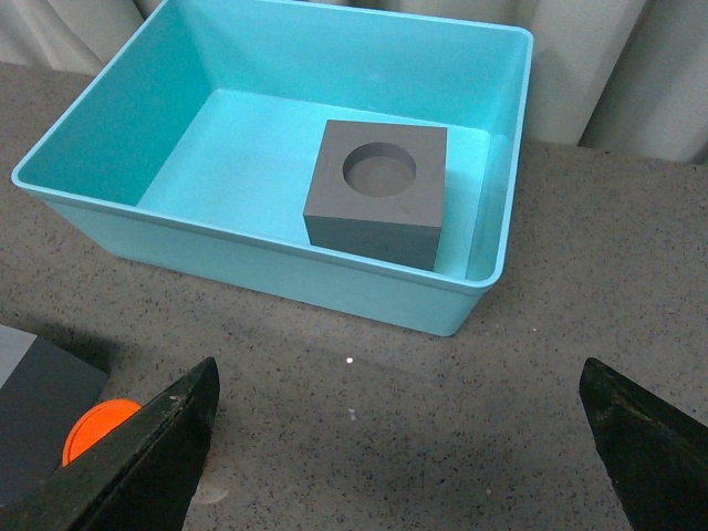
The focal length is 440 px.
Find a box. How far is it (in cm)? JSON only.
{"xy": [278, 267], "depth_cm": 28.9}
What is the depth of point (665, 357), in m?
0.31
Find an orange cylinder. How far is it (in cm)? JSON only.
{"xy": [94, 425], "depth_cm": 22.8}
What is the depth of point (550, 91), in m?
0.38
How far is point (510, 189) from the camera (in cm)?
26.2
